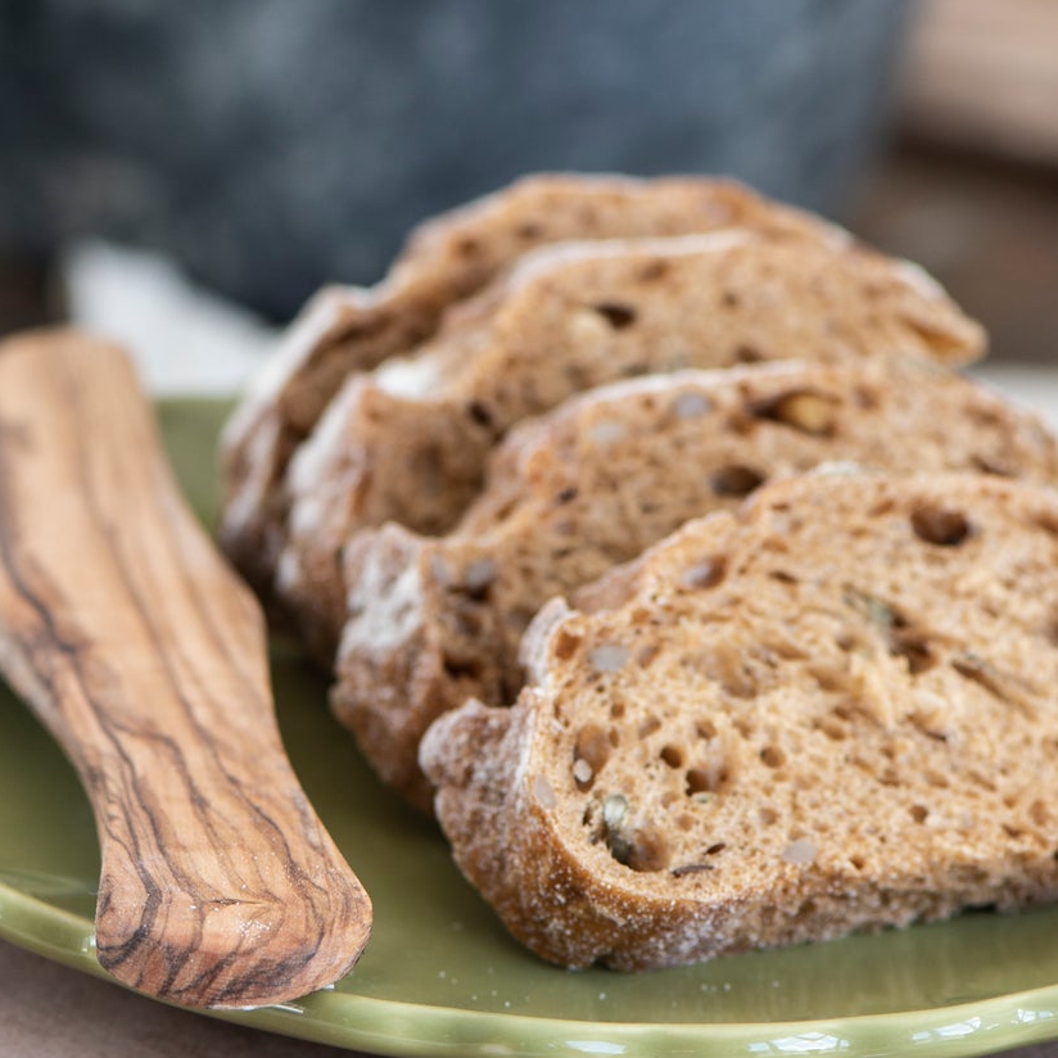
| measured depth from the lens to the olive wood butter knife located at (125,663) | 57.7 cm |
